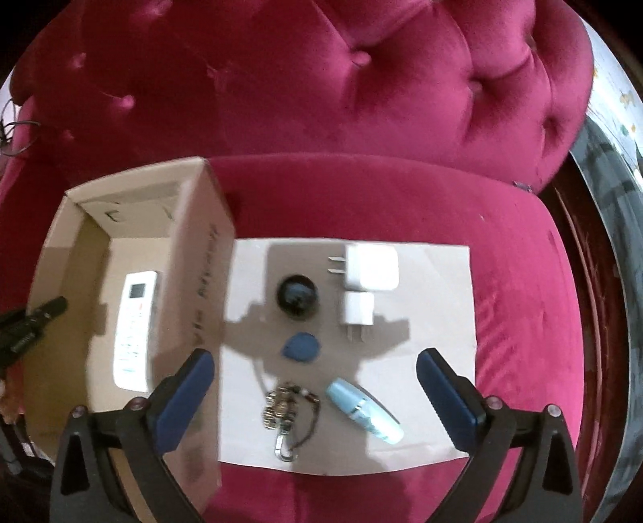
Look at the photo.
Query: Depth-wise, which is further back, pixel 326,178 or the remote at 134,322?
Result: Pixel 326,178, it's more distant.
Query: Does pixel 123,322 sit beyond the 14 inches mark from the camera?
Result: no
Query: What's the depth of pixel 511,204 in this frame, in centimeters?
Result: About 30.8 centimeters.
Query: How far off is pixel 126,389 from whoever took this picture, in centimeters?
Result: Its depth is about 18.4 centimeters.
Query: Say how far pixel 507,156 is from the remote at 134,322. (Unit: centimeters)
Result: My estimate is 59.3 centimeters.
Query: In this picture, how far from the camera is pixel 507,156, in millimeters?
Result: The depth is 295 millimeters.
